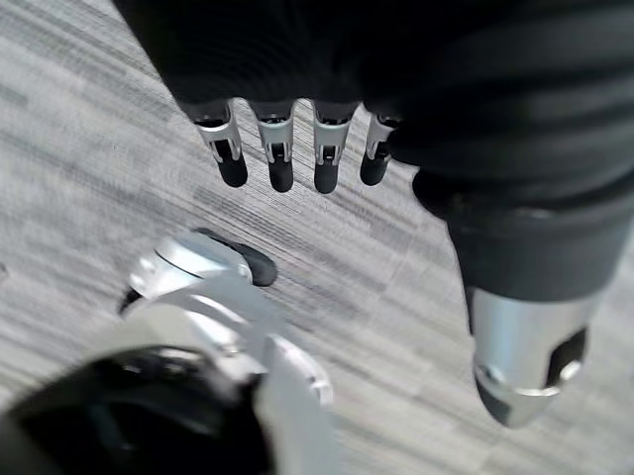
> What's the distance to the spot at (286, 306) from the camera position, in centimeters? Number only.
64.7
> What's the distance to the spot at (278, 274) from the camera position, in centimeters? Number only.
62.9
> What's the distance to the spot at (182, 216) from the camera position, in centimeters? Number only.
58.4
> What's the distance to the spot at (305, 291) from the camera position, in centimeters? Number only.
64.4
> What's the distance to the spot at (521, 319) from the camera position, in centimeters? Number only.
7.6
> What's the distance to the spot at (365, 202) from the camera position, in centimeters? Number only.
61.6
